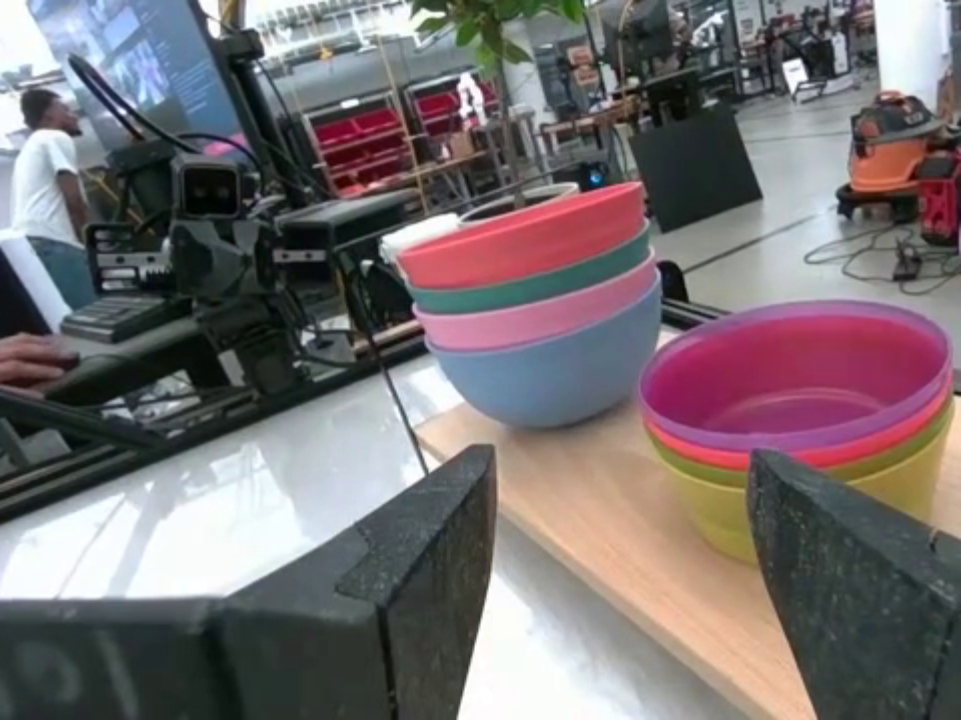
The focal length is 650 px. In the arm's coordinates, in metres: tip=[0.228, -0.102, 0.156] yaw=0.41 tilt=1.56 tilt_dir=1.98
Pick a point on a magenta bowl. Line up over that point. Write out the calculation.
Magenta bowl: pixel (793, 377)
Where the gripper would land: below the image
Gap right in the image ≈ 0.079 m
Gap up in the image ≈ 0.189 m
Image right, in the arm's axes = (cos(yaw), sin(yaw)) = (cos(0.41), sin(0.41)) = (0.917, 0.399)
Image up, in the arm's axes = (-sin(yaw), cos(yaw)) = (-0.399, 0.917)
Move = gap right × image right + gap up × image up = 0.079 × (0.917, 0.399) + 0.189 × (-0.399, 0.917) = (-0.003, 0.205) m
Goal = tip + move = (0.228, -0.102) + (-0.003, 0.205) = (0.225, 0.103) m
Length of the move = √((-0.003)² + 0.205²) = 0.205 m
Lined up before moving (within 0.02 m)? 0.205 ≥ 0.02, so no
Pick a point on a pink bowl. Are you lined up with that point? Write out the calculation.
Pink bowl: pixel (513, 327)
Where the gripper would land: below the image
Gap right in the image ≈ -0.048 m
Gap up in the image ≈ 0.225 m
Image right, in the arm's axes = (cos(yaw), sin(yaw)) = (cos(0.41), sin(0.41)) = (0.917, 0.399)
Image up, in the arm's axes = (-sin(yaw), cos(yaw)) = (-0.399, 0.917)
Move = gap right × image right + gap up × image up = -0.048 × (0.917, 0.399) + 0.225 × (-0.399, 0.917) = (-0.134, 0.187) m
Goal = tip + move = (0.228, -0.102) + (-0.134, 0.187) = (0.094, 0.085) m
Length of the move = √((-0.134)² + 0.187²) = 0.230 m
Lined up (within 0.02 m)? 0.230 ≥ 0.02, so no
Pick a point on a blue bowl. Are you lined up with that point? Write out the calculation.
Blue bowl: pixel (545, 383)
Where the gripper would land: below the image
Gap right in the image ≈ -0.042 m
Gap up in the image ≈ 0.230 m
Image right, in the arm's axes = (cos(yaw), sin(yaw)) = (cos(0.41), sin(0.41)) = (0.917, 0.399)
Image up, in the arm's axes = (-sin(yaw), cos(yaw)) = (-0.399, 0.917)
Move = gap right × image right + gap up × image up = -0.042 × (0.917, 0.399) + 0.230 × (-0.399, 0.917) = (-0.130, 0.194) m
Goal = tip + move = (0.228, -0.102) + (-0.130, 0.194) = (0.098, 0.092) m
Length of the move = √((-0.130)² + 0.194²) = 0.234 m
Lined up (within 0.02 m)? 0.234 ≥ 0.02, so no
